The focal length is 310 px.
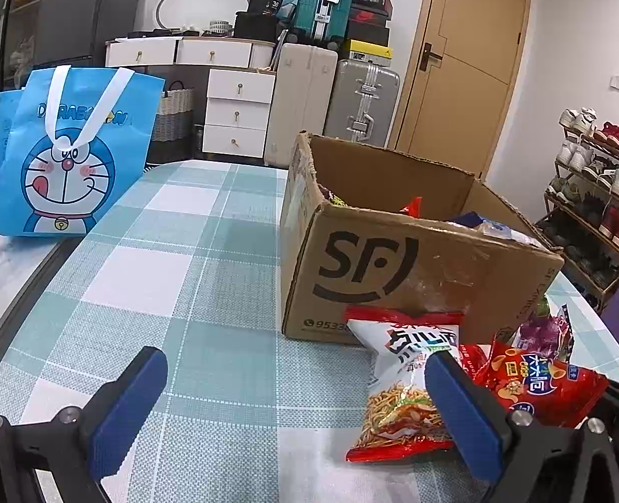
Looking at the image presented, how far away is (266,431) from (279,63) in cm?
169.7

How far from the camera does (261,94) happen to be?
5.010 ft

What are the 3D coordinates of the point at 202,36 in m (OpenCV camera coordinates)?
(-0.564, -1.177, 1.315)

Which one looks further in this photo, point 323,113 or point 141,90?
point 323,113

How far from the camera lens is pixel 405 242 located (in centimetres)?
17.1

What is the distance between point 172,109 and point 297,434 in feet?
5.959

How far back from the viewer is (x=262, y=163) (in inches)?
70.25

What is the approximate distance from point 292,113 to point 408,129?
3.577ft

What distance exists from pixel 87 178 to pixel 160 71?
6.385ft

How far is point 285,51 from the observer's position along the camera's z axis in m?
1.399

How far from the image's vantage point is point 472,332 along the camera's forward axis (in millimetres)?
224

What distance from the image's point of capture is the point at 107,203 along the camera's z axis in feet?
1.295

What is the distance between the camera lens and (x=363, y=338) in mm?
191

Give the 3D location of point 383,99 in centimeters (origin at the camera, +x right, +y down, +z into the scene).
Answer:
(41.7, -85.1, 155.1)

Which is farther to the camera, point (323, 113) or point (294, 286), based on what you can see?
point (323, 113)

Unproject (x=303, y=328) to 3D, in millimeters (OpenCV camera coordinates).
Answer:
(-4, 54, 213)

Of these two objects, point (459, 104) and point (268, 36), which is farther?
point (459, 104)

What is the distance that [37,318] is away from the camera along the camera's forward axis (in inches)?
6.56

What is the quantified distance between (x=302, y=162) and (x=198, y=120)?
1799 mm

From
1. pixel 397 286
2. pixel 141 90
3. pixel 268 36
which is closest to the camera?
pixel 397 286

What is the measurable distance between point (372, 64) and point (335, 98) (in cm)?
31.6

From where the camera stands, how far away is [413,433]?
14.3 cm

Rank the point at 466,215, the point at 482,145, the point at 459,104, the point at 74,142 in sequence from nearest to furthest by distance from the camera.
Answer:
the point at 466,215 → the point at 74,142 → the point at 459,104 → the point at 482,145
